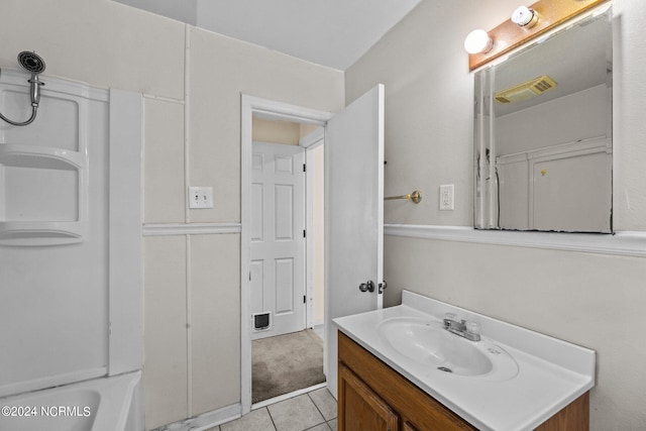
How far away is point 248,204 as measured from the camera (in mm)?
1715

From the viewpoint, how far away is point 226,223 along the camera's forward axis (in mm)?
1649

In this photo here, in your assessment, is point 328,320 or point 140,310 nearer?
point 140,310

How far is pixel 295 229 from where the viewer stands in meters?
2.85

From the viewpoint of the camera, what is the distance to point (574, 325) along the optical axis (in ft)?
2.84

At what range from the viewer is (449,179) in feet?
4.17

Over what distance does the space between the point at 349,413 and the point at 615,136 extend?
136cm

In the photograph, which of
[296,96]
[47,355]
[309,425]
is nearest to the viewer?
[47,355]

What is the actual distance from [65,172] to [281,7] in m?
1.38

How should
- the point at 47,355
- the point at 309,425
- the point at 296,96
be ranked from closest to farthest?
the point at 47,355
the point at 309,425
the point at 296,96

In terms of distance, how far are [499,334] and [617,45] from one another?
1.01 metres

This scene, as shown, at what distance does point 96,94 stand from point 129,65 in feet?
0.77

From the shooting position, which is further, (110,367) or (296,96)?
(296,96)

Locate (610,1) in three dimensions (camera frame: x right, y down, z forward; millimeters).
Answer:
(858, -640, 806)

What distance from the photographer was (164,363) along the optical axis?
1.50 m

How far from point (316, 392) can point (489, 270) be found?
149 centimetres

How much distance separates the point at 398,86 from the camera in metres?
1.58

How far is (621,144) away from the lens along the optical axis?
0.78 m

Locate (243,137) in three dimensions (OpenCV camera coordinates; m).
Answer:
(-0.50, -0.49, 1.70)

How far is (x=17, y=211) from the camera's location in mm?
1243

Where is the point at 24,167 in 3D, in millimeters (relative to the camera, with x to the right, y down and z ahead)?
(-1394, -226, 1260)

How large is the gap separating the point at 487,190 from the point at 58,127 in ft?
6.53

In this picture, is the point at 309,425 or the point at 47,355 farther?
the point at 309,425
